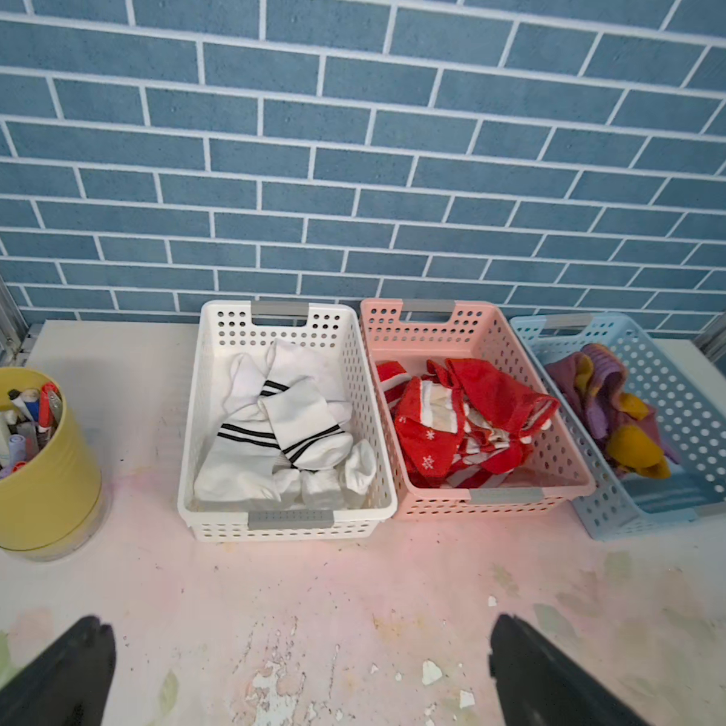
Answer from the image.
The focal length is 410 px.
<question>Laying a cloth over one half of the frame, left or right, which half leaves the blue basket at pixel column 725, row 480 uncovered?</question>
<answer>left</answer>
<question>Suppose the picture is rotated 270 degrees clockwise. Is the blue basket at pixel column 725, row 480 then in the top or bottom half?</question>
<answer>top</answer>
